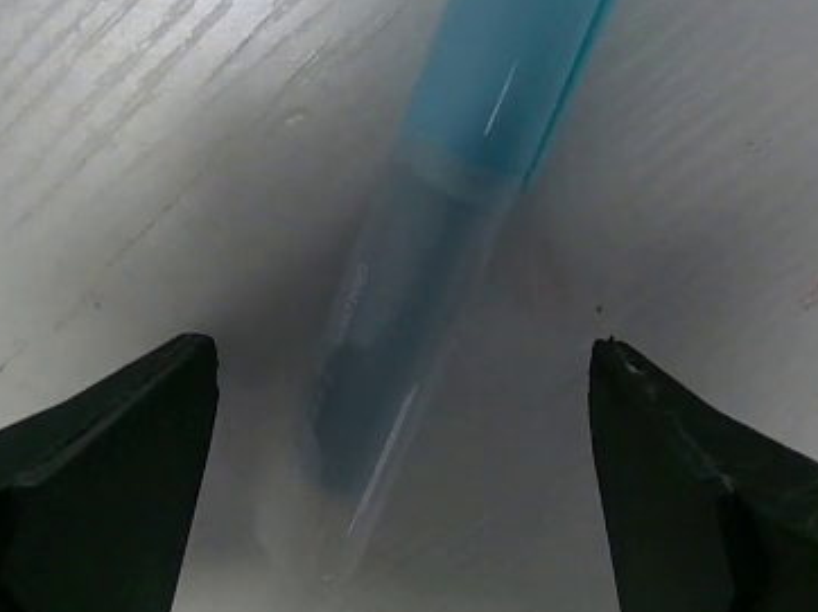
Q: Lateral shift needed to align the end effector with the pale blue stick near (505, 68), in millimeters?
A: 16 millimeters to the right
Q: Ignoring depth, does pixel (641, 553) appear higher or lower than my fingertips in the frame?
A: lower
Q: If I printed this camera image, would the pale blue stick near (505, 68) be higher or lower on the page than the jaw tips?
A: higher
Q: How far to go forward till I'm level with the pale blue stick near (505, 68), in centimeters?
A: about 2.0 centimeters
